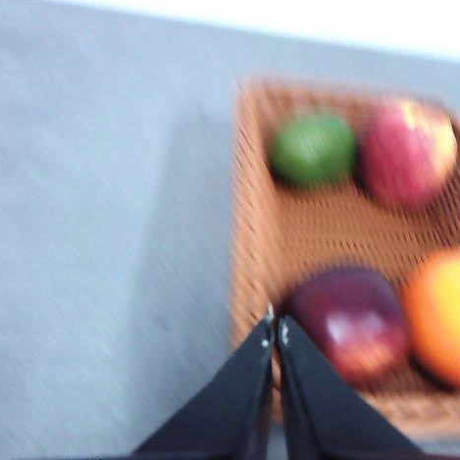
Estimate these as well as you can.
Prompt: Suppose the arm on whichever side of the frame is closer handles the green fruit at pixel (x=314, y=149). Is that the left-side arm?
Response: no

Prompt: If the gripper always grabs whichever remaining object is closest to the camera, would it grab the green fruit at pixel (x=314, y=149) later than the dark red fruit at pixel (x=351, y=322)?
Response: yes

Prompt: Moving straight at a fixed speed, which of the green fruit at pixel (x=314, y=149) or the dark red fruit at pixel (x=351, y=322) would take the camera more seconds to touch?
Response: the green fruit

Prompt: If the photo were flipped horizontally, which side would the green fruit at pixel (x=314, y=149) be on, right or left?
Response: left

